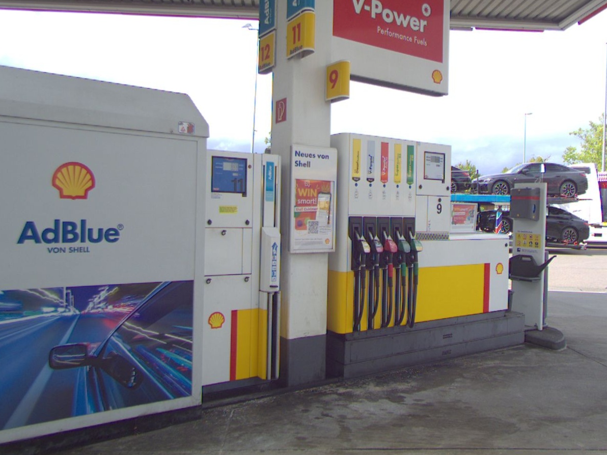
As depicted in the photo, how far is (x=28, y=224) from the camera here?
10.0ft

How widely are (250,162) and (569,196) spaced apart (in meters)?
19.8

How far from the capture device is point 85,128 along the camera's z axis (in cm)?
318

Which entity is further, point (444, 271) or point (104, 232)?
point (444, 271)

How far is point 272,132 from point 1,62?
6.66ft

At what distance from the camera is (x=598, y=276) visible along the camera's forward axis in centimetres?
1251

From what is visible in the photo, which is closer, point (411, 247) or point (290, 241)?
point (290, 241)

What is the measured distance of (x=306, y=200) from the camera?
13.9 ft

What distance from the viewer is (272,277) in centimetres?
434

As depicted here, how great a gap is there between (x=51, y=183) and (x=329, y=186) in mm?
2182

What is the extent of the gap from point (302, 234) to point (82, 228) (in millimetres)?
1733

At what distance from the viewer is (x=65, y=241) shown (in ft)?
10.5

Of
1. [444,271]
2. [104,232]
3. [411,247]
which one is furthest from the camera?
[444,271]

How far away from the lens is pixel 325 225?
14.4ft

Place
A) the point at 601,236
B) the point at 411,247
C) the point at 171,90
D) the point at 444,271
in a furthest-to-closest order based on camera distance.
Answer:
the point at 601,236, the point at 444,271, the point at 411,247, the point at 171,90

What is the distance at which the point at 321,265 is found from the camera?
4.49m

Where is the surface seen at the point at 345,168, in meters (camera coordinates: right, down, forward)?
(0.37, -0.51, 4.41)

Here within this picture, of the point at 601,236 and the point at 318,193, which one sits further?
the point at 601,236

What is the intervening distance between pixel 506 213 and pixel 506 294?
39.8 inches

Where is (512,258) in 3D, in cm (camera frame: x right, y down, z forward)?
(257, 37, 614)

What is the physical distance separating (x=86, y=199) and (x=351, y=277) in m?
2.29

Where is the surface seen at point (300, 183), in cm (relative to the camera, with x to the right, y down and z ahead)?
(-2, -35, 419)

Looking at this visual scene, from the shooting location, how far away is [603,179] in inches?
927
